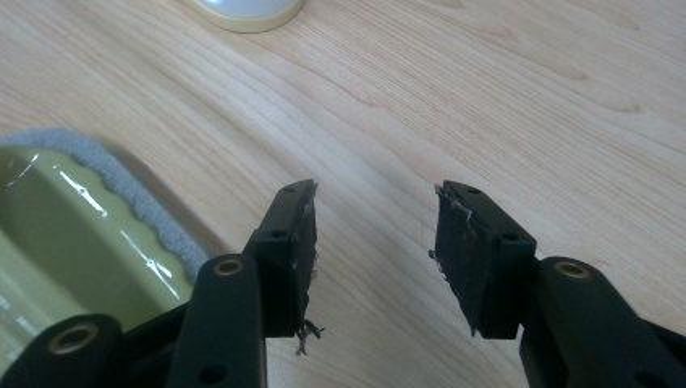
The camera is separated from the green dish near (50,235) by 117 millimetres.
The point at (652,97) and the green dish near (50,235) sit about 299 millimetres from each other.
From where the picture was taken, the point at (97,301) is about 112 millimetres away.
